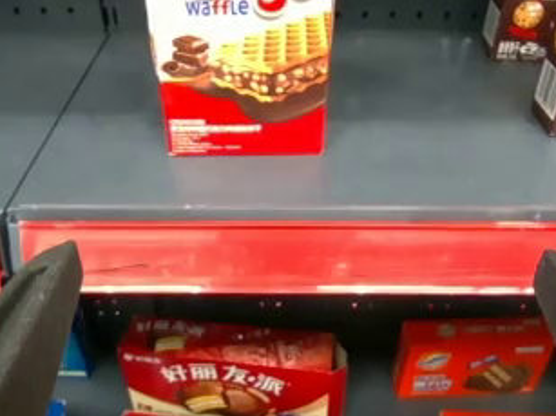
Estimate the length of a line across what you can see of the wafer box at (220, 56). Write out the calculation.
Real size ≈ 9.8 cm
Edges: (153, 56), (330, 56)
Apparent size = 330 - 153 = 177 px
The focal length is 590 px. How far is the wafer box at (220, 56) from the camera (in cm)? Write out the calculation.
Depth = focal length * real size / apparent size = 590 * 9.8 / 177 = 32.7 cm
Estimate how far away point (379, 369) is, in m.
0.757
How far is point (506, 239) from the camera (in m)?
0.315
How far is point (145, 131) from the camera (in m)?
0.392
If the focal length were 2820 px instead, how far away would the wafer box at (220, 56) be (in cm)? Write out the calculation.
Depth = focal length * real size / apparent size = 2820 * 9.8 / 177 = 156.1 cm
